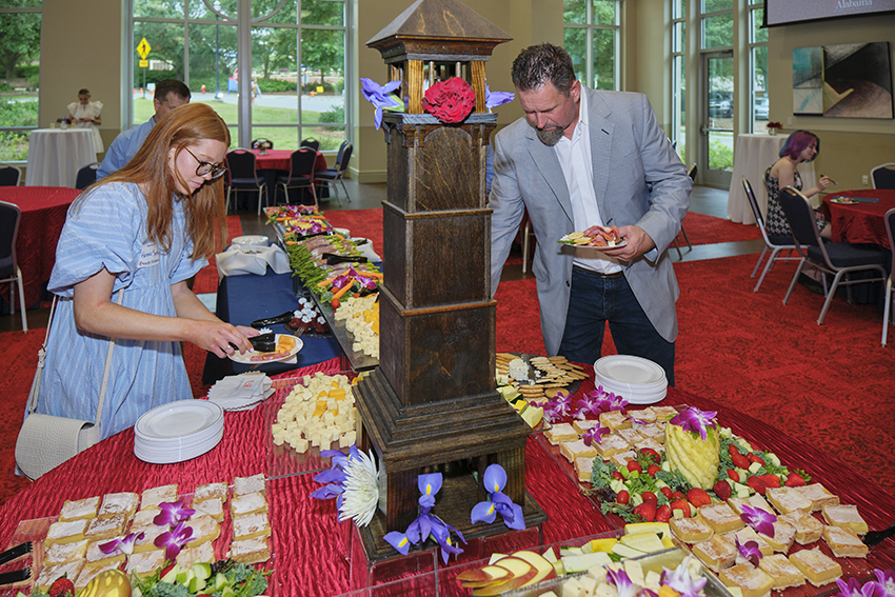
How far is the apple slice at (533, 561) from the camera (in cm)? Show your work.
Endpoints: (521, 586), (554, 576)
Physical size ≈ 4.6 cm
Apparent size = √((554 − 521)² + (586 − 576)²) = 34 px
Focal length ≈ 660 px
Depth = focal length × physical size / apparent size = 660 × 4.6 / 34 = 89.3 cm
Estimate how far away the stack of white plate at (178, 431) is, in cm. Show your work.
Endpoints: (134, 438), (223, 423)
Physical size ≈ 19.2 cm
Apparent size = √((223 − 134)² + (438 − 423)²) = 90 px
Depth = focal length × physical size / apparent size = 660 × 19.2 / 90 = 140.8 cm
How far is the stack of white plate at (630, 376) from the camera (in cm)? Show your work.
Endpoints: (594, 371), (667, 380)
Physical size ≈ 18.5 cm
Apparent size = √((667 − 594)² + (380 − 371)²) = 74 px
Depth = focal length × physical size / apparent size = 660 × 18.5 / 74 = 165.0 cm
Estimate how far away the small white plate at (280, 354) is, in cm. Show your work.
Endpoints: (235, 350), (301, 348)
Physical size ≈ 18.0 cm
Apparent size = √((301 − 235)² + (350 − 348)²) = 66 px
Depth = focal length × physical size / apparent size = 660 × 18.0 / 66 = 180.0 cm
